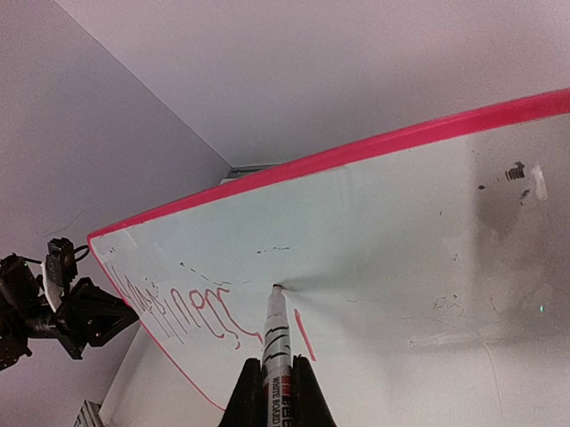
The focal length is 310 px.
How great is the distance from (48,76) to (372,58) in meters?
0.64

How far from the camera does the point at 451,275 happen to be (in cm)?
9.6

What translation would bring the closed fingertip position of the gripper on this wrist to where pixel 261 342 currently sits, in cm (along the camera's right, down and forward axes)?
(-1.4, 3.3, 9.5)

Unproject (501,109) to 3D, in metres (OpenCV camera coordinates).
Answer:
(0.059, -0.028, 0.064)

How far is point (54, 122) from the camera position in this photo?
513mm

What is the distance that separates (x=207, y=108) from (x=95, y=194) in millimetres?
314

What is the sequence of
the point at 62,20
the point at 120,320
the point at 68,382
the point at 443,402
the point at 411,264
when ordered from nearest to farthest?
the point at 411,264
the point at 443,402
the point at 120,320
the point at 62,20
the point at 68,382

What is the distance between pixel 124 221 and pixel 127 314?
0.556ft

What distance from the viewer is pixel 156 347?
57.5 cm

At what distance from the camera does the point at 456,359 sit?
0.370 ft

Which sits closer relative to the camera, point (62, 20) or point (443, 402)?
point (443, 402)

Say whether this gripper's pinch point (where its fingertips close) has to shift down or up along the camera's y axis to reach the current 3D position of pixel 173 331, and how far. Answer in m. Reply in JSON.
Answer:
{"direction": "down", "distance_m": 0.065}

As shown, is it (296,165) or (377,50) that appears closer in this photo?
(296,165)

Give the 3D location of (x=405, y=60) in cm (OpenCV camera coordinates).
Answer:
(16.0, -19.3, 33.2)

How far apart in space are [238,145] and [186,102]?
0.16m

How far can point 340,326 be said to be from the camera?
0.14 meters

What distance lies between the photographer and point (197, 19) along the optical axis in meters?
0.41

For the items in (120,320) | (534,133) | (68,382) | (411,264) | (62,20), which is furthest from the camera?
(68,382)

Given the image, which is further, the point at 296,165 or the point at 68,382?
the point at 68,382

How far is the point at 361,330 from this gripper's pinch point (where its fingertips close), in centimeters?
5.5

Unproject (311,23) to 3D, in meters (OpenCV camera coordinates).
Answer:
(0.042, -0.247, 0.346)

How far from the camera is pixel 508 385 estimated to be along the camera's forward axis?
103mm

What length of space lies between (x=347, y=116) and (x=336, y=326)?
406 millimetres

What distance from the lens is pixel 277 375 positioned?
0.08m

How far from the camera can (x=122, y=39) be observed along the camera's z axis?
518mm

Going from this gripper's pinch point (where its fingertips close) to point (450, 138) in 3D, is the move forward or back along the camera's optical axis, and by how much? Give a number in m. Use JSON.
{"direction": "back", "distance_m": 0.018}

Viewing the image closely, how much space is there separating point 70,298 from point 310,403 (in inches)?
14.36
